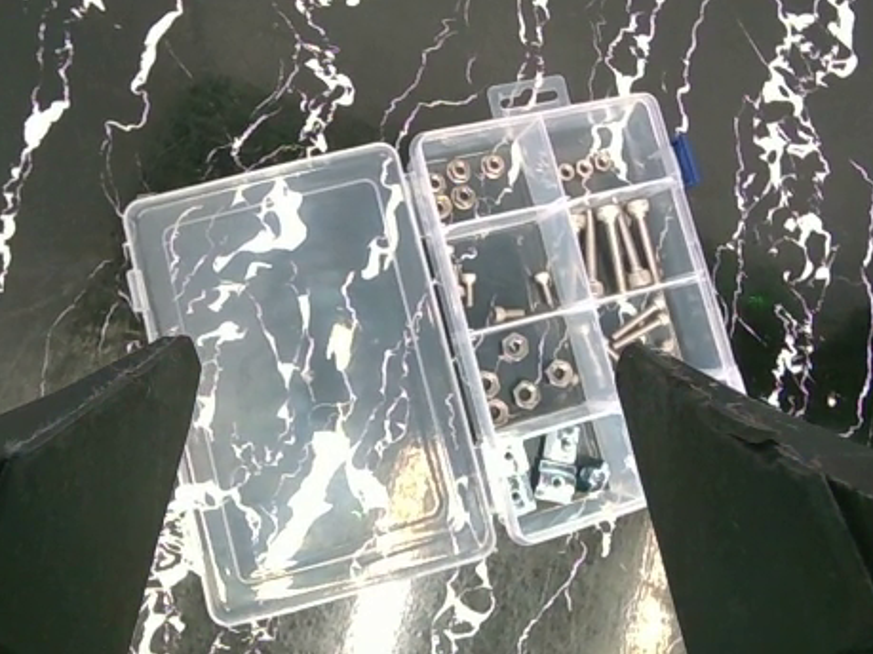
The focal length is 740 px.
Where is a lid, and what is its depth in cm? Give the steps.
Position in the image: (331, 476)
Endpoints: (254, 172), (357, 589)
Span in pixels = sqrt((357 - 254)^2 + (589 - 172)^2) = 430 px
Actual span ≈ 21.1 cm
Distance from the camera = focal length * actual span / span in pixels = 740 * 21.1 / 430 = 36.3 cm
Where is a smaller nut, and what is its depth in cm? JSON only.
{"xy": [525, 394], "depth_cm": 38.3}
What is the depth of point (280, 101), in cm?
38.5
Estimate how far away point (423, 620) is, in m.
0.359
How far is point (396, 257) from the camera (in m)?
0.383
